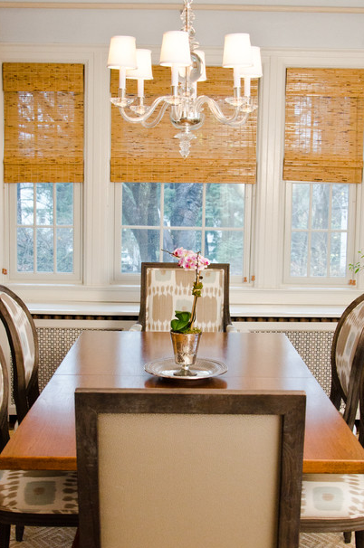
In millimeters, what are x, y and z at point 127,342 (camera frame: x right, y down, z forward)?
(-253, 316, 3181)

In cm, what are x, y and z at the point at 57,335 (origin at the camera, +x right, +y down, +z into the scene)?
(-79, 39, 439)

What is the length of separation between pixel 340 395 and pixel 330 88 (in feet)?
7.44

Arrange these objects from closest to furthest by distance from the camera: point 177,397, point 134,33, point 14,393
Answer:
1. point 177,397
2. point 14,393
3. point 134,33

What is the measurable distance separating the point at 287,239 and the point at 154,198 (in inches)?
36.6

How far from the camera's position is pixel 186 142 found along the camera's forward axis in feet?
9.02

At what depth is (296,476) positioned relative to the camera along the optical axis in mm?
1387

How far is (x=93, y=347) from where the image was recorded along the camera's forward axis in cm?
305

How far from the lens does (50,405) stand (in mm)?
2220

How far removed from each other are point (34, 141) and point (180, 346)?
2486 mm

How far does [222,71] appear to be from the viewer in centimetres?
448

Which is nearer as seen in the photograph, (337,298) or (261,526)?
(261,526)

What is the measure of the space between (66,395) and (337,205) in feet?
9.46

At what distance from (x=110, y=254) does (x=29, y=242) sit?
567 millimetres

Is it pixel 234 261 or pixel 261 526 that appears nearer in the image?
pixel 261 526

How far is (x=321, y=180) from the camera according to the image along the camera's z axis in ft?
14.9

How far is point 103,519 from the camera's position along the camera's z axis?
4.70ft

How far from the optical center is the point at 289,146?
4.52 meters

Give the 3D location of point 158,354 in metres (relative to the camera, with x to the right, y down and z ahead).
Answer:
(-0.10, 0.34, 2.92)

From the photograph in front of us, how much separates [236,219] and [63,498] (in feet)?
9.22

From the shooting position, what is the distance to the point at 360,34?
4472mm

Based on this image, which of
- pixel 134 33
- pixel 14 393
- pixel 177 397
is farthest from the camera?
pixel 134 33
